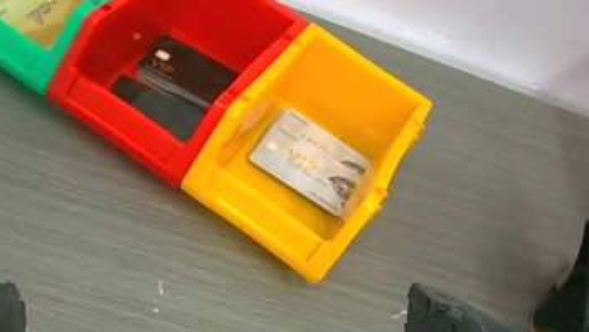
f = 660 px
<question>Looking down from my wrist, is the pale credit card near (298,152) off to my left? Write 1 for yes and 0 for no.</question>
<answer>0</answer>
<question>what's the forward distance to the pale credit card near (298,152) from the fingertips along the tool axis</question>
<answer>Along where the gripper points, the separation between its tips and the pale credit card near (298,152) is 0.308 m.</answer>
